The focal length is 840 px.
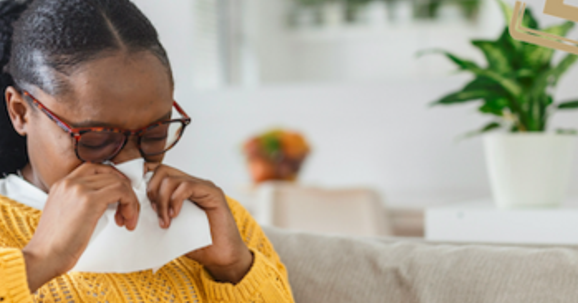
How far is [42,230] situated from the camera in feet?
2.84

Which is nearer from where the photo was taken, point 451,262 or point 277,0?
point 451,262

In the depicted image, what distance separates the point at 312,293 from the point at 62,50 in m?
0.57

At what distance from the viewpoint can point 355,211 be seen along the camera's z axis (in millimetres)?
2595

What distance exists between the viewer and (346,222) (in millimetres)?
2609

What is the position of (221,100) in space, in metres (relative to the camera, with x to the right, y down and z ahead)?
(-0.29, -0.22, 3.63)

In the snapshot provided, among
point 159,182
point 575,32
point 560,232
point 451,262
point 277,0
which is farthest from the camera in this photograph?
point 277,0

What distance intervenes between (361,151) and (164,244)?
246 cm

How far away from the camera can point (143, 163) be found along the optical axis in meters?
0.99

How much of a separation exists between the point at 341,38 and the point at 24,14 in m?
2.42

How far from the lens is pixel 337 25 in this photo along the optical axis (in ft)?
11.3

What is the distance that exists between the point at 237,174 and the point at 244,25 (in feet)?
2.10

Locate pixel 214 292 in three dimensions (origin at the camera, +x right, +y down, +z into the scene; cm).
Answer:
(-9, 17, 104)

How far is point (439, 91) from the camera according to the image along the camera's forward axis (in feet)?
10.6

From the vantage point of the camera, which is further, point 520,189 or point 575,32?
point 575,32

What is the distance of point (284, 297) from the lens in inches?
42.3

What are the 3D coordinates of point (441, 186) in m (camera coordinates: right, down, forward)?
(0.58, 0.13, 3.23)

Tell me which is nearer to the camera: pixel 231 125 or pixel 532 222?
pixel 532 222

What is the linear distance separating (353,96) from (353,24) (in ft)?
0.97

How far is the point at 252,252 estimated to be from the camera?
3.52 feet

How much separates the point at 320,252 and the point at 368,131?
6.68 ft

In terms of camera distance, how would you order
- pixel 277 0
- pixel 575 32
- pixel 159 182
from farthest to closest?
pixel 277 0 → pixel 575 32 → pixel 159 182

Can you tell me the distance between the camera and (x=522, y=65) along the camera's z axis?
1.86 metres
